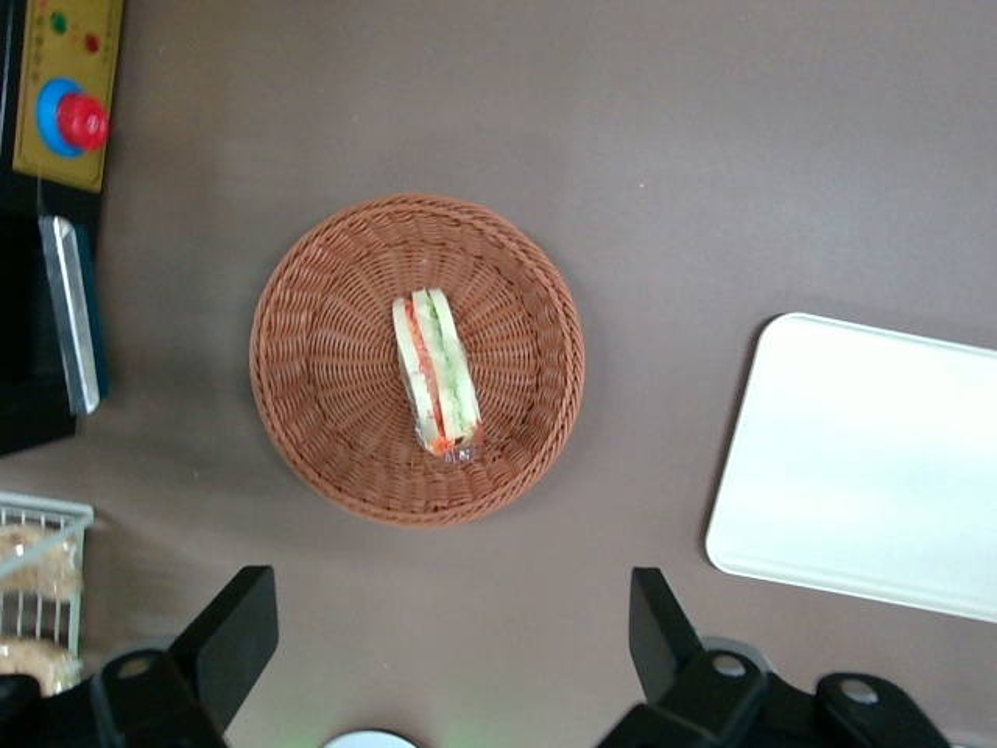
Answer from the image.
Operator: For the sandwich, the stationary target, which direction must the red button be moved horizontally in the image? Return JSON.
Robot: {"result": "right"}
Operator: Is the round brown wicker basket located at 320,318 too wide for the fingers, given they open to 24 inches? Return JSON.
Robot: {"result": false}
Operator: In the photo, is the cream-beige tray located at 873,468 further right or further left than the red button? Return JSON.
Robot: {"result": "right"}
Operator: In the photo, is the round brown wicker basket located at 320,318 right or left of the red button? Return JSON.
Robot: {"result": "right"}
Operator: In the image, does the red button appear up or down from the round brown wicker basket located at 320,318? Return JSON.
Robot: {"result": "up"}
